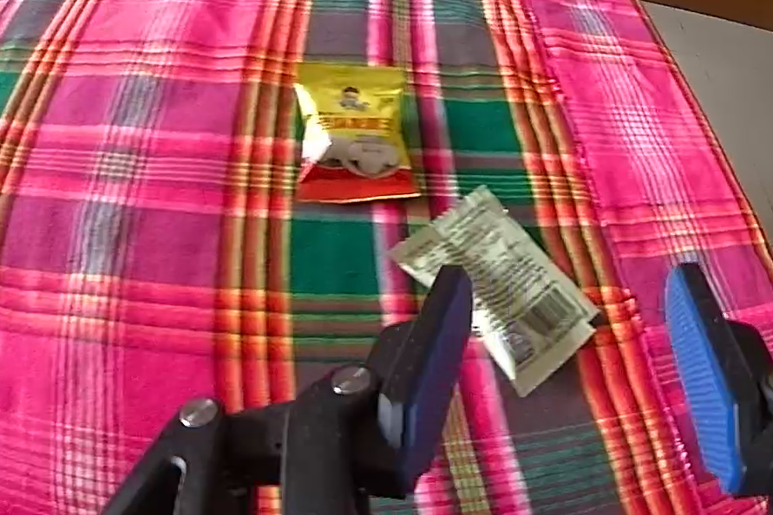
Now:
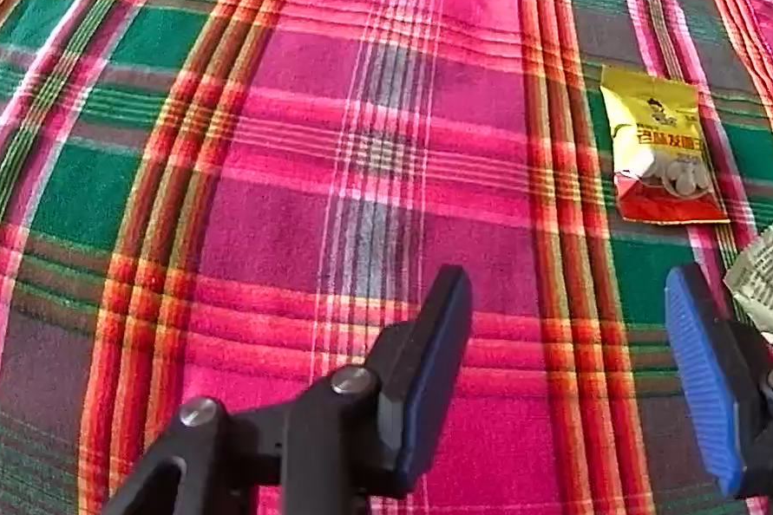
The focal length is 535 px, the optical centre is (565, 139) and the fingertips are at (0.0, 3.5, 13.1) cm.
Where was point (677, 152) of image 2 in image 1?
[357, 134]
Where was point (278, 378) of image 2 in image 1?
[38, 335]
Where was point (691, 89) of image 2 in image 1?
[408, 72]
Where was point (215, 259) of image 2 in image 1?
[10, 254]
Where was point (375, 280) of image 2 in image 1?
[100, 261]
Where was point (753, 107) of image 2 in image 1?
[488, 79]
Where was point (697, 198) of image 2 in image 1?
[389, 175]
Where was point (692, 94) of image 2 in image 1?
[404, 76]
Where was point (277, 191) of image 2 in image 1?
[48, 201]
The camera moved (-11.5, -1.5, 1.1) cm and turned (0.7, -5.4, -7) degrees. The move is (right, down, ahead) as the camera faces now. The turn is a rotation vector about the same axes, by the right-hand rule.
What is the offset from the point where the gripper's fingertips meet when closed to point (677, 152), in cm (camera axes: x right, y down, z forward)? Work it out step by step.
Match in image 1: (357, 134)
Lens distortion: small
Without the rotation = (357, 134) rotated by (-0.7, 5.4, 7) degrees = (415, 119)
Shift in x = 415 − 677 = -262 px
Pixels from centre = 415 − 565 = -150 px
Depth = (focal length × move right − pixels from centre × move ahead) ÷ shift = (535 × (-11.5) − (-150) × 1.1) ÷ (-262) = (-6152.5 − (-165)) ÷ (-262) = -5987.5 ÷ (-262) = 22.9 cm
Right of the camera = (x − centre x) × depth ÷ focal length = (677 − 565) × 22.9 ÷ 535 = 4.8 cm
Down from the camera = (y − centre y) × depth ÷ focal length = (152 − 139) × 22.9 ÷ 535 = 0.6 cm
From the fingertips = (right, down, depth) − fingertips = (4.8, 0.6, 22.9) − (0.0, 3.5, 13.1) = (4.8, -2.9, 9.8) cm
Between the fingers? no
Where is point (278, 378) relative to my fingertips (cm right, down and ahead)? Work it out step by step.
Match in image 1: (38, 335)
Lens distortion: too large to triangulate
Depth by eye ≈ 12.2 cm
Right of the camera ≈ -8.0 cm
Down from the camera ≈ 6.6 cm
From the fingertips = (right, down, depth) − fingertips = (-8.0, 6.6, 12.2) − (0.0, 3.5, 13.1) = (-8.0, 3.1, -0.9) cm
Between the fingers? no
